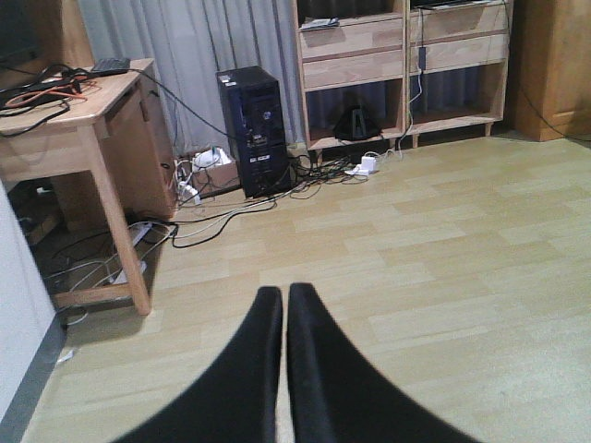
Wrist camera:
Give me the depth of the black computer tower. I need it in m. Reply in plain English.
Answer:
I'd estimate 2.16 meters.
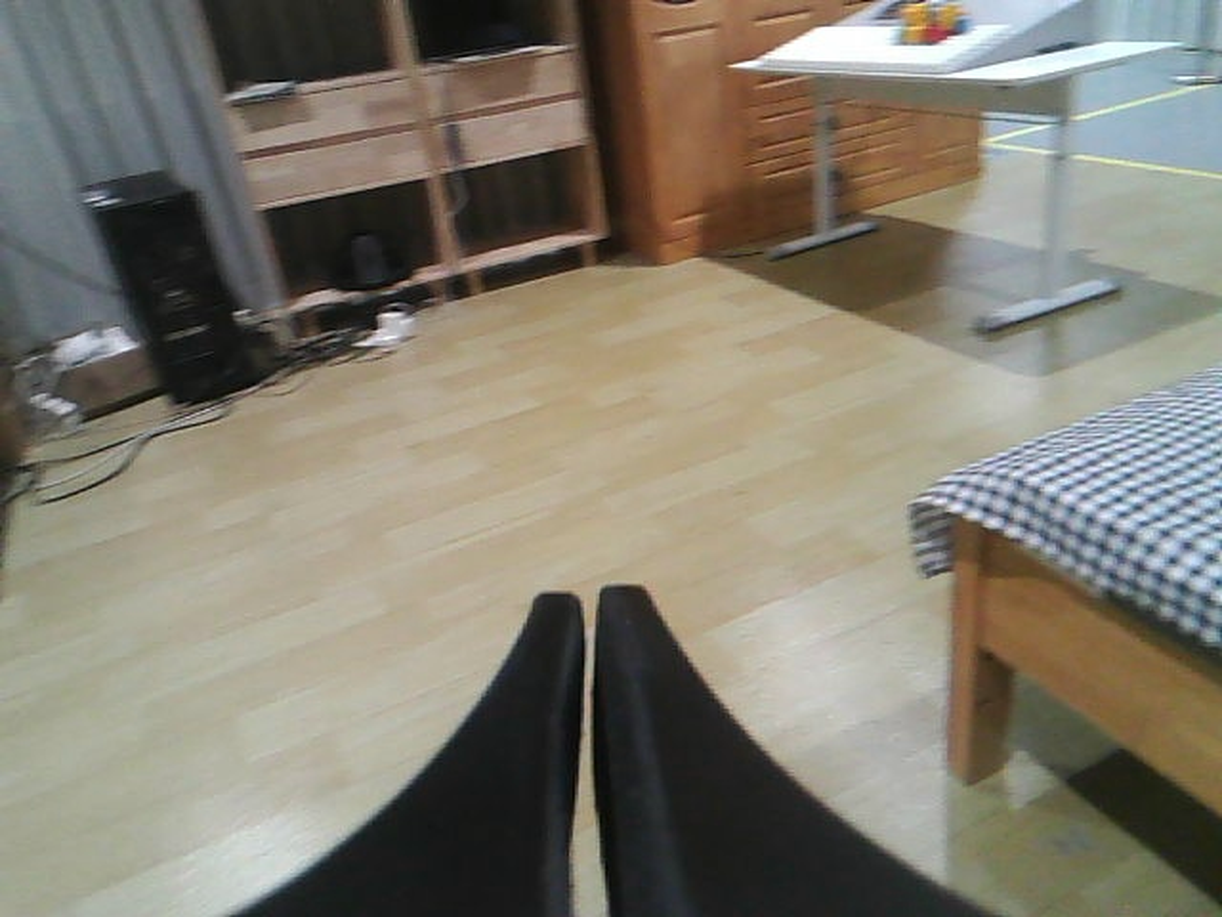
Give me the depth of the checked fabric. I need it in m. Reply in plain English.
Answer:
I'd estimate 0.92 meters.
